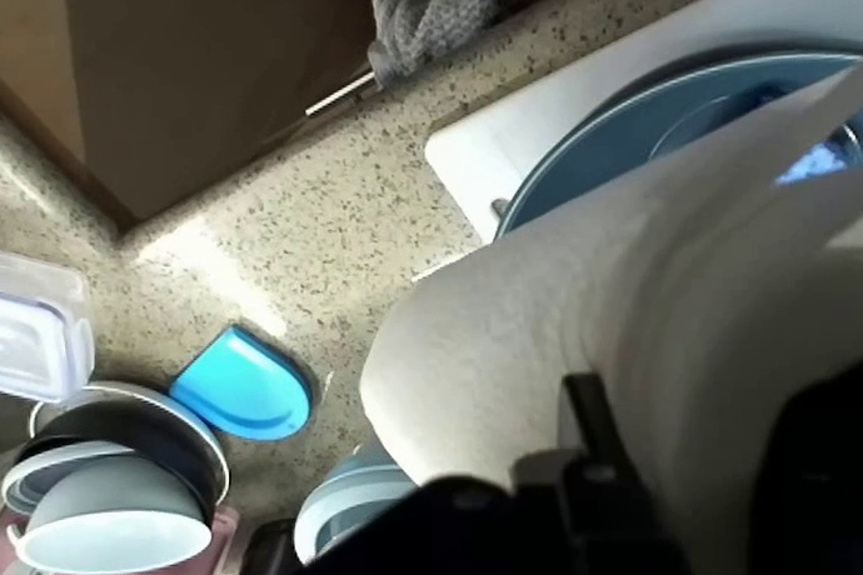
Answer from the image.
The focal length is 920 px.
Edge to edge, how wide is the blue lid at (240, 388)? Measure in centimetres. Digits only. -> 10.2
